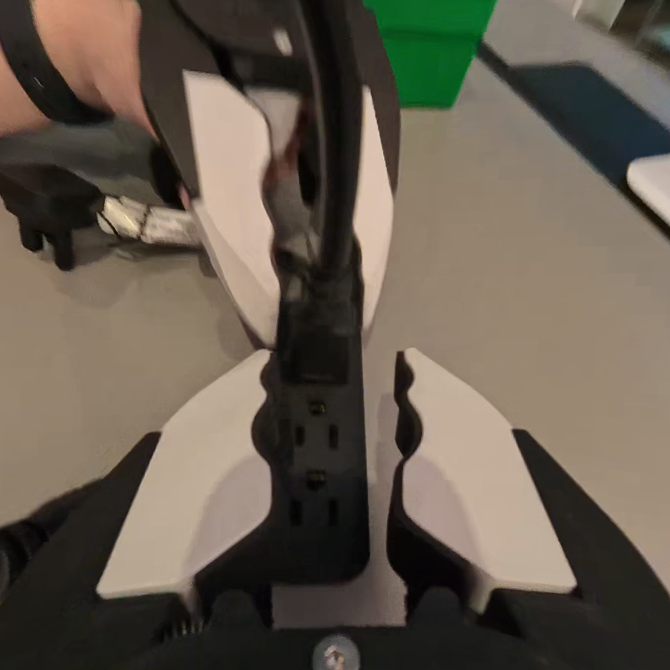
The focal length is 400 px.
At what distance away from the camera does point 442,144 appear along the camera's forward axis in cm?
32.7

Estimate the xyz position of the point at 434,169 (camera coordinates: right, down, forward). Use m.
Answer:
(0.073, -0.116, 0.306)

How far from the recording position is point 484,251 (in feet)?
0.850

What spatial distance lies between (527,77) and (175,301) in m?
0.397

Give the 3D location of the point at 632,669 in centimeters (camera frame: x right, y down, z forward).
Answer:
(3.9, 4.4, 4.7)

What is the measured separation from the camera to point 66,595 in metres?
0.058

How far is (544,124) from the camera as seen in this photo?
35.9cm

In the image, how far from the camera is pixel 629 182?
32.0 cm

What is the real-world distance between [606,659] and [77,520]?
0.282 feet

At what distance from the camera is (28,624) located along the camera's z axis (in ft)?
0.177

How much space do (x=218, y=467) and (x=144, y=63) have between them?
13.4 cm

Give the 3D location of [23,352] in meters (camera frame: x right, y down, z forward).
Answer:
(-0.143, 0.010, 0.190)

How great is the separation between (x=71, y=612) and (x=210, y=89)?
155 mm

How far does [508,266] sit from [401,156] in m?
0.121

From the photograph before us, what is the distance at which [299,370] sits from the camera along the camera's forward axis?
0.147 m

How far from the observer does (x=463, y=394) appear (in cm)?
10.5

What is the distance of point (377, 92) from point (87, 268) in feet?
0.555

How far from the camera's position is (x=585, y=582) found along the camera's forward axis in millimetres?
58
